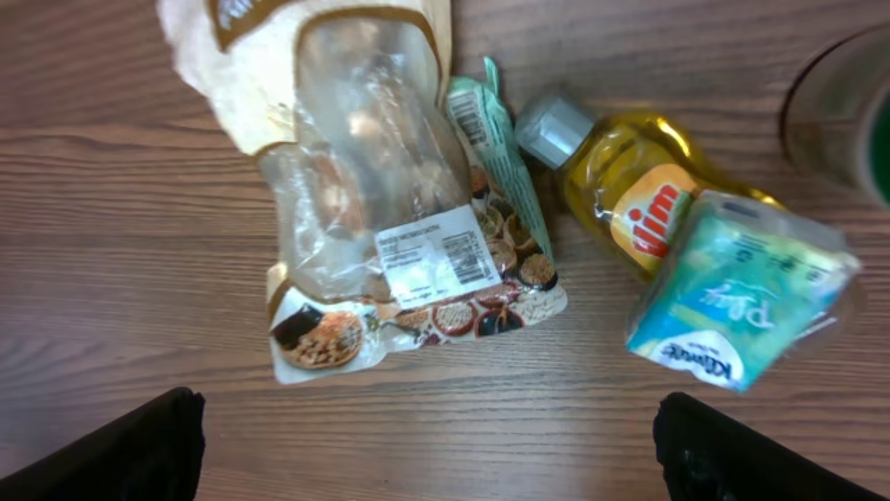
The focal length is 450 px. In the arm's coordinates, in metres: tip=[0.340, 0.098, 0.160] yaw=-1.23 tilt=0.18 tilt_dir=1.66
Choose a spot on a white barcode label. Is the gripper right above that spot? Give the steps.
White barcode label: pixel (434, 260)
Spot straight below the gripper: (485, 241)
Error right in the picture ≈ -0.022 m
Error up in the picture ≈ -0.011 m
Picture right, in the arm's axes = (cos(yaw), sin(yaw)) = (cos(-1.23), sin(-1.23)) = (0.334, -0.942)
Picture up, in the arm's axes = (-sin(yaw), cos(yaw)) = (0.942, 0.334)
Move = error right × picture right + error up × picture up = -0.022 × (0.334, -0.942) + (-0.011) × (0.942, 0.334) = (-0.018, 0.017) m
New position = tip + move = (0.340, 0.098) + (-0.018, 0.017) = (0.322, 0.115) m
Length of the move = √((-0.018)² + 0.017²) = 0.025 m
Lined up (within 0.02 m)? 0.025 ≥ 0.02, so no
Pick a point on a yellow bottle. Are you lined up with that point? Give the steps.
Yellow bottle: pixel (629, 194)
Spot straight below the gripper: (485, 241)
Error right in the picture ≈ 0.057 m
Error up in the picture ≈ 0.018 m
Picture right, in the arm's axes = (cos(yaw), sin(yaw)) = (cos(-1.23), sin(-1.23)) = (0.334, -0.942)
Picture up, in the arm's axes = (-sin(yaw), cos(yaw)) = (0.942, 0.334)
Move = error right × picture right + error up × picture up = 0.057 × (0.334, -0.942) + 0.018 × (0.942, 0.334) = (0.036, -0.048) m
New position = tip + move = (0.340, 0.098) + (0.036, -0.048) = (0.376, 0.050) m
Length of the move = √(0.036² + (-0.048)²) = 0.060 m
Lined up (within 0.02 m)? 0.060 ≥ 0.02, so no
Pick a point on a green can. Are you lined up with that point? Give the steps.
Green can: pixel (848, 113)
Spot straight below the gripper: (485, 241)
Error right in the picture ≈ 0.127 m
Error up in the picture ≈ 0.053 m
Picture right, in the arm's axes = (cos(yaw), sin(yaw)) = (cos(-1.23), sin(-1.23)) = (0.334, -0.942)
Picture up, in the arm's axes = (-sin(yaw), cos(yaw)) = (0.942, 0.334)
Move = error right × picture right + error up × picture up = 0.127 × (0.334, -0.942) + 0.053 × (0.942, 0.334) = (0.092, -0.102) m
New position = tip + move = (0.340, 0.098) + (0.092, -0.102) = (0.432, -0.004) m
Length of the move = √(0.092² + (-0.102)²) = 0.137 m
Lined up (within 0.02 m)? 0.137 ≥ 0.02, so no
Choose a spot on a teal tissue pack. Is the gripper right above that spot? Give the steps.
Teal tissue pack: pixel (730, 301)
Spot straight below the gripper: (485, 241)
Error right in the picture ≈ 0.095 m
Error up in the picture ≈ -0.016 m
Picture right, in the arm's axes = (cos(yaw), sin(yaw)) = (cos(-1.23), sin(-1.23)) = (0.334, -0.942)
Picture up, in the arm's axes = (-sin(yaw), cos(yaw)) = (0.942, 0.334)
Move = error right × picture right + error up × picture up = 0.095 × (0.334, -0.942) + (-0.016) × (0.942, 0.334) = (0.017, -0.095) m
New position = tip + move = (0.340, 0.098) + (0.017, -0.095) = (0.357, 0.003) m
Length of the move = √(0.017² + (-0.095)²) = 0.097 m
Lined up (within 0.02 m)? 0.097 ≥ 0.02, so no
